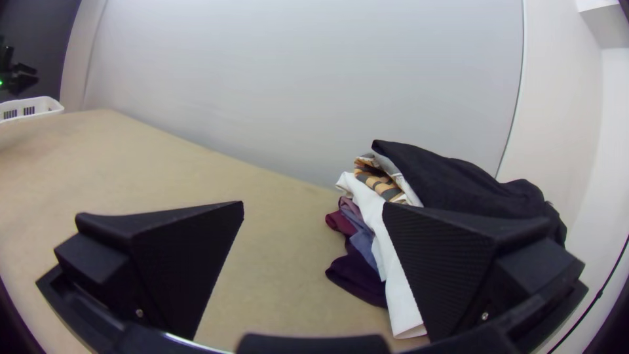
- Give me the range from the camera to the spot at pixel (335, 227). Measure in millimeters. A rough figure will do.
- Roughly 380 mm.
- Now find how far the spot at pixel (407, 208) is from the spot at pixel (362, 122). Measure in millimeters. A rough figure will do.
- Roughly 522 mm.
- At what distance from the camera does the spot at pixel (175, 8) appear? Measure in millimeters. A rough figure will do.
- Roughly 565 mm.
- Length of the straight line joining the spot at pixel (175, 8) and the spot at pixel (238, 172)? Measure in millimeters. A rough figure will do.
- Roughly 640 mm.
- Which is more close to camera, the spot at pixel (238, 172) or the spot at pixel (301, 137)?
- The spot at pixel (238, 172).
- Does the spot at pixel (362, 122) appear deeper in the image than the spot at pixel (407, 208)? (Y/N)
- Y.
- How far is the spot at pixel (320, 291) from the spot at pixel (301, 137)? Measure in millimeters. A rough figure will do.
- Roughly 432 mm.
